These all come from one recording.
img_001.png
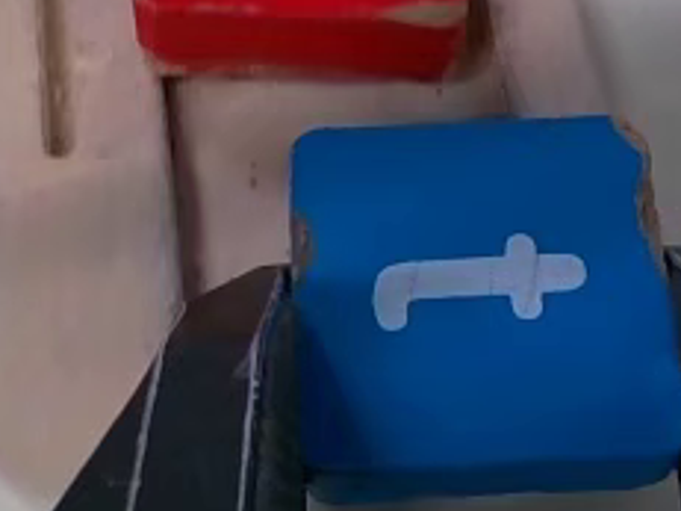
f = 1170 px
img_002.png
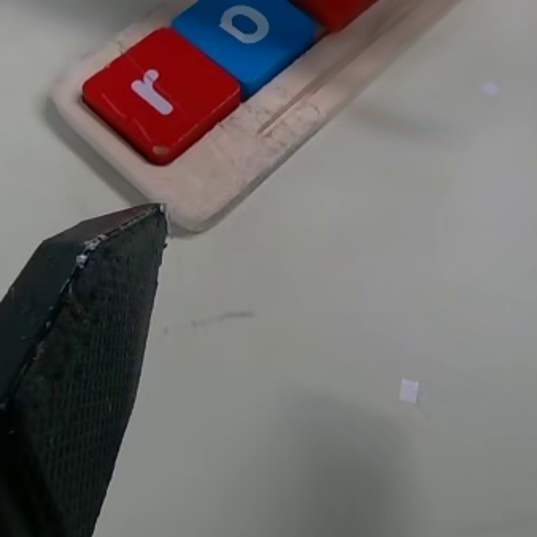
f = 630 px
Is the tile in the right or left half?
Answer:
Left
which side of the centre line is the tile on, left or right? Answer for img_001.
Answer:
Right
